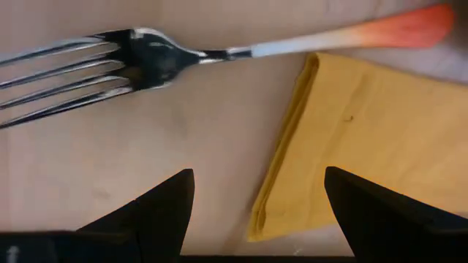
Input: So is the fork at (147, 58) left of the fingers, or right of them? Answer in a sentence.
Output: The answer is left.
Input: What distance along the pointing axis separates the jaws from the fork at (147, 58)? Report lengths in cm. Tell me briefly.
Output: 0.7 cm along the approach axis.
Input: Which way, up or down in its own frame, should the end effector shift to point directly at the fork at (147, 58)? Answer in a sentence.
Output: Move up.
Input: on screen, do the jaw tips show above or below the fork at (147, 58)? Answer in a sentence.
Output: In the picture, the jaw tips are below the fork at (147, 58).
